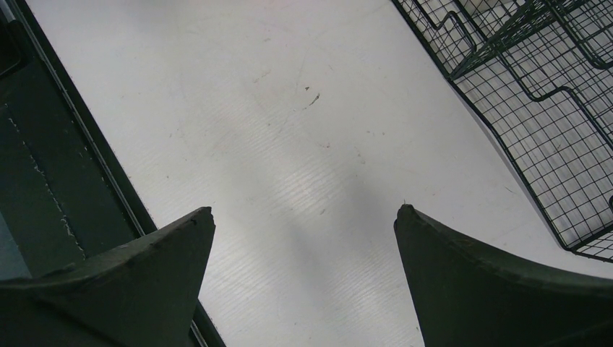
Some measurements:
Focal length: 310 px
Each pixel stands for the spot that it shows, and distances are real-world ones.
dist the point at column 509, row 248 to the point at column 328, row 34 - 31 centimetres
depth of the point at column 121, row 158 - 37 centimetres
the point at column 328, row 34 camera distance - 37 centimetres
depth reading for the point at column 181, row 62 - 38 centimetres
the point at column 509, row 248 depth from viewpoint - 33 centimetres
